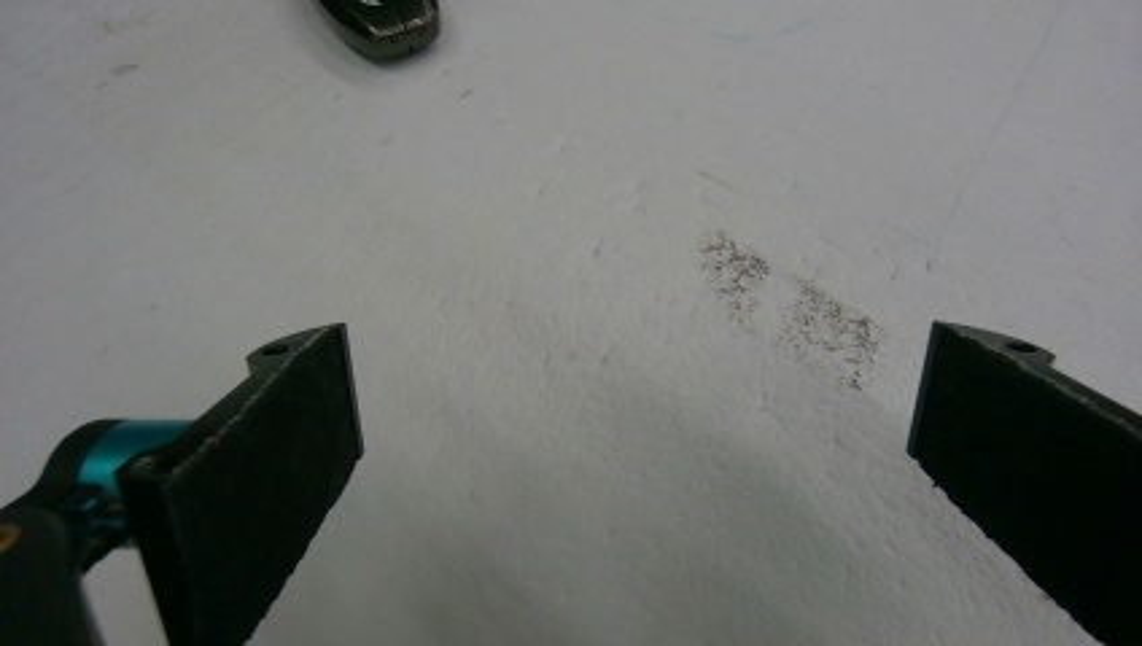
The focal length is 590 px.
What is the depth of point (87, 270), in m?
0.159
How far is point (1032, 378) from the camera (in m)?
0.073
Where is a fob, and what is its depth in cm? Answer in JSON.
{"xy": [386, 28], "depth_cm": 19.3}
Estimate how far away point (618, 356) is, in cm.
14.1
